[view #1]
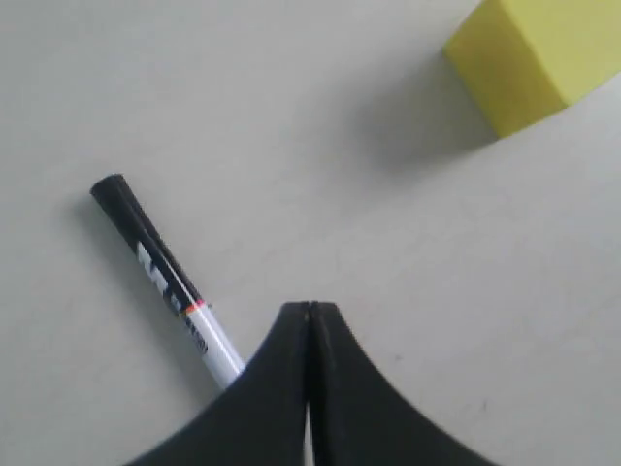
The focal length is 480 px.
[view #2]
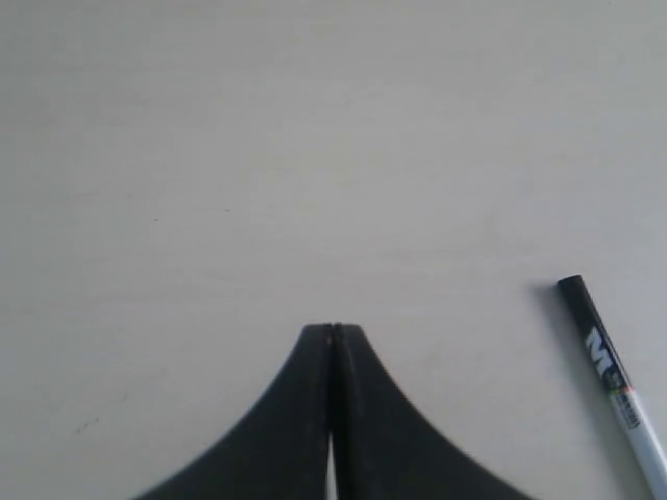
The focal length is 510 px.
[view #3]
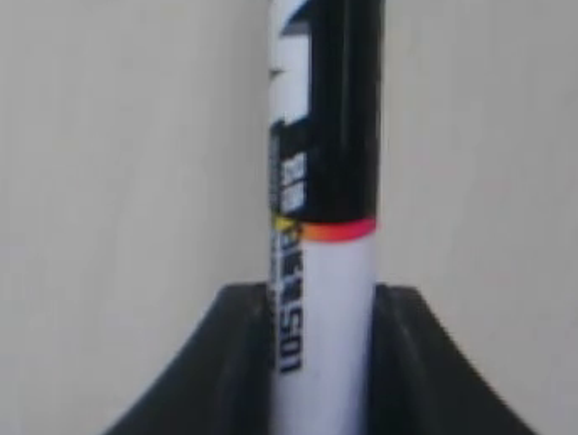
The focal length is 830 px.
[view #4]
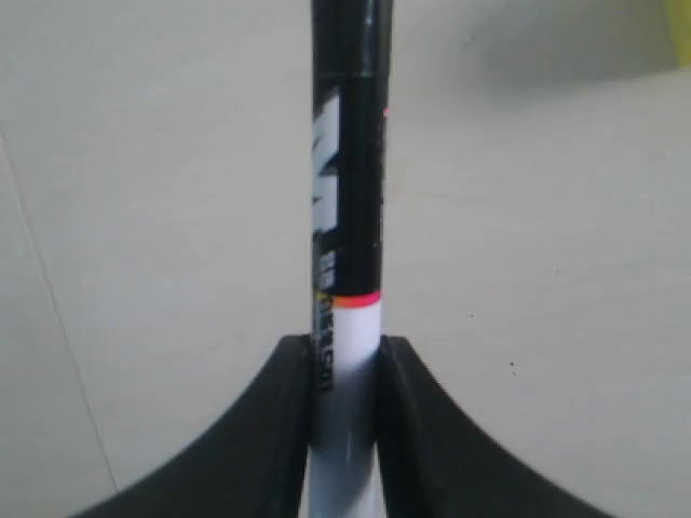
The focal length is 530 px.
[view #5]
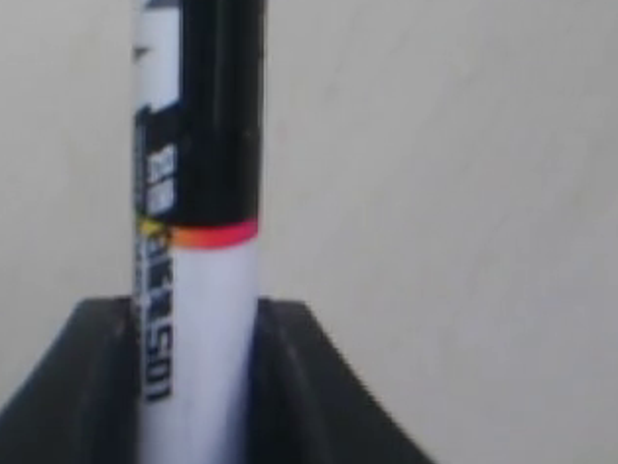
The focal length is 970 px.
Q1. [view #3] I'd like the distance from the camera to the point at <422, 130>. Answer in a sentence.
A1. Measured from the camera, the point at <422, 130> is 154 mm away.

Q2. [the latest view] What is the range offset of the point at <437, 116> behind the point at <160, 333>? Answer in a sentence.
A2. The difference in camera distance, the point at <437, 116> minus the point at <160, 333>, is 99 mm.

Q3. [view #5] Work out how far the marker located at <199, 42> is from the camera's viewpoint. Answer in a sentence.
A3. The z-distance from the camera to the marker located at <199, 42> is 92 mm.

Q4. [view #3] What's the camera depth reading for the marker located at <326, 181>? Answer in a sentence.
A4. The marker located at <326, 181> has a depth from the camera of 96 mm.

